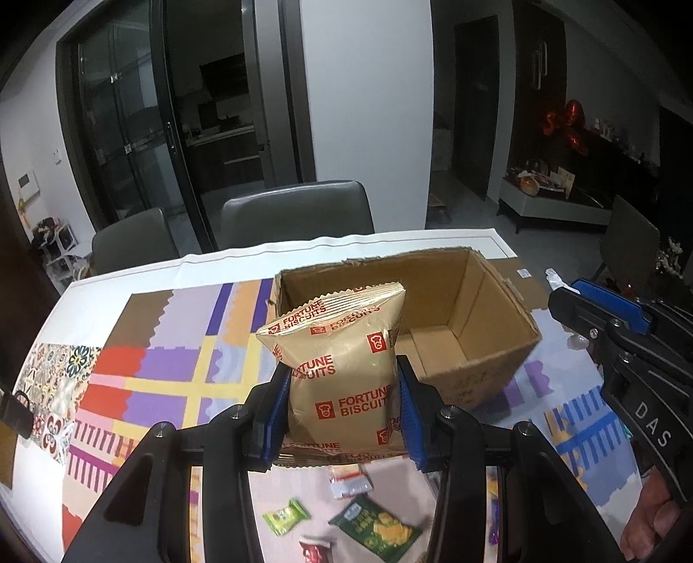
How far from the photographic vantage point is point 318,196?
0.611 m

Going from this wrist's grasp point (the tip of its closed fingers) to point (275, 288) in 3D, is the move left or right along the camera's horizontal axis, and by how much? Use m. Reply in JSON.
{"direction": "left", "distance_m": 0.067}

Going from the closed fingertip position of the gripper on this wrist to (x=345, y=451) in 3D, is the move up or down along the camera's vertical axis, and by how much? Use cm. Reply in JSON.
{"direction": "down", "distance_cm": 2.6}

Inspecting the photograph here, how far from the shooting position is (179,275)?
1.835 ft

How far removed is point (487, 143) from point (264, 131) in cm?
223.9

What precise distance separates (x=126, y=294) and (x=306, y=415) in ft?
2.323

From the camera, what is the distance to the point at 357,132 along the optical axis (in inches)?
43.12

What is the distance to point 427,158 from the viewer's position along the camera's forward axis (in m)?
1.200

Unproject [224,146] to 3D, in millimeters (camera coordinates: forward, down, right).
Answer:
(2652, -1807, -1447)

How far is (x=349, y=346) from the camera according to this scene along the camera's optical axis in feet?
0.296

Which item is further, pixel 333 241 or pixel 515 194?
pixel 515 194

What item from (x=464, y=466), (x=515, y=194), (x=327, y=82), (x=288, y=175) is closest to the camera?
(x=464, y=466)

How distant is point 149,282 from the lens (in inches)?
21.77

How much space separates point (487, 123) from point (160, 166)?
2894mm

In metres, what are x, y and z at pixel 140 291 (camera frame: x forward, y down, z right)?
(0.528, -0.008, -0.509)

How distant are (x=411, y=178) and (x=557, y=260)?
153.3cm

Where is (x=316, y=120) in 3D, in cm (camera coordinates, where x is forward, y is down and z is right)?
(103.7, -80.4, -12.2)

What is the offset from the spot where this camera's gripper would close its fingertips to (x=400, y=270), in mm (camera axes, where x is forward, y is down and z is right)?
(169, -62, 66)

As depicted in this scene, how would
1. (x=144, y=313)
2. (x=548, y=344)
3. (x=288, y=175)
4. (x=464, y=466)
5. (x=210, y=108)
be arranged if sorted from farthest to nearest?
(x=210, y=108) → (x=288, y=175) → (x=144, y=313) → (x=548, y=344) → (x=464, y=466)

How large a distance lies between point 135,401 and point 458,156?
3680 millimetres

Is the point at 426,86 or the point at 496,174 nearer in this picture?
the point at 426,86

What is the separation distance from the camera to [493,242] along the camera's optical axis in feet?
1.905

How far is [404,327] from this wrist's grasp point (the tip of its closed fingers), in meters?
0.259

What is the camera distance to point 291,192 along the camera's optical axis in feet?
1.982

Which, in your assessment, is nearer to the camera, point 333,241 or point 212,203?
point 333,241

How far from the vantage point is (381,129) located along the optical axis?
3.579 feet

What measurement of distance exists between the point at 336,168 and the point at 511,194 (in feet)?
5.554
